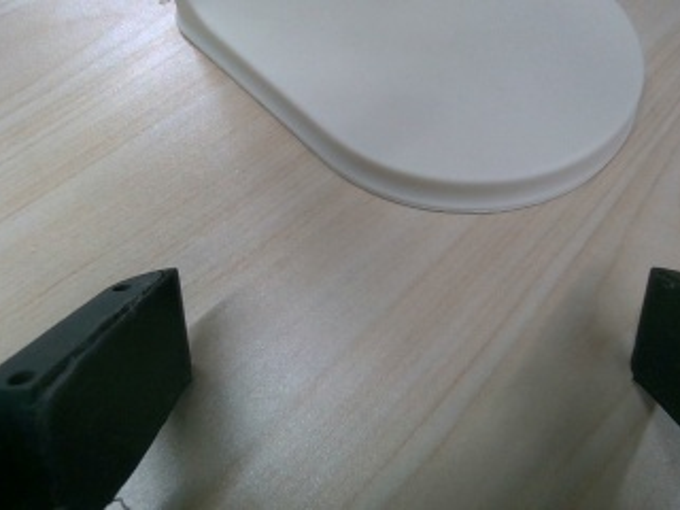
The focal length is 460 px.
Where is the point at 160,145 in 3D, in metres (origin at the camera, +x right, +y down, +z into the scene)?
(-0.049, -0.030, 0.128)

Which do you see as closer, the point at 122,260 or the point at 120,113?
the point at 122,260

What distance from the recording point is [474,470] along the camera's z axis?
3.47 inches

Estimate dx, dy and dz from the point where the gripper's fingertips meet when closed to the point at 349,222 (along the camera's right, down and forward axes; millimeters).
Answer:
(-13, -16, 2)

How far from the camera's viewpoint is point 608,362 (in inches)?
3.81

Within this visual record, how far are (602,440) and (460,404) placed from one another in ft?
0.10

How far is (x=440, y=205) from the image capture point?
0.382ft

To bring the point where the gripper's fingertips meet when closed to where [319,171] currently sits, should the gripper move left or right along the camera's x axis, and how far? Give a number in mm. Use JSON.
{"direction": "left", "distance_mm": 21}

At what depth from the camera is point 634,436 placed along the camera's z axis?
9.0 centimetres

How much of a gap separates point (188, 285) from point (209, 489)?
44mm

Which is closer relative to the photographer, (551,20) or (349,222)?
(349,222)

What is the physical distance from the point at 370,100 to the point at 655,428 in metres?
0.10

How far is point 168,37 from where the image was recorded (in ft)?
0.49

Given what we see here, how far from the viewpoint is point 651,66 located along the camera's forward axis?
0.14 metres

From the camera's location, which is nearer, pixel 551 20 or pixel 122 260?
pixel 122 260

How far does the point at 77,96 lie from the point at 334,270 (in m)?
0.10

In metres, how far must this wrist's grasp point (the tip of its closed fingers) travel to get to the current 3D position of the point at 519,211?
0.04

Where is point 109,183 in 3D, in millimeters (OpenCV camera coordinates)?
(-60, -19, 123)

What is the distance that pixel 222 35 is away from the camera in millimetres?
135

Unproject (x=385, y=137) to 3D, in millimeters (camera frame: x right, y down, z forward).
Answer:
(12, -30, 116)

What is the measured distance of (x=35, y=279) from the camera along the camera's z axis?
0.11 metres

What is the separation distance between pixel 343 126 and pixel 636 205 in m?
0.08

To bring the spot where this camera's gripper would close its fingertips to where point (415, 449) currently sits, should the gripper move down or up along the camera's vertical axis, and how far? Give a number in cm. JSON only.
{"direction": "down", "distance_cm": 3.1}

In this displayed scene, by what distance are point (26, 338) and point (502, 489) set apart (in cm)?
10.5

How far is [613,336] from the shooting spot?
99 mm
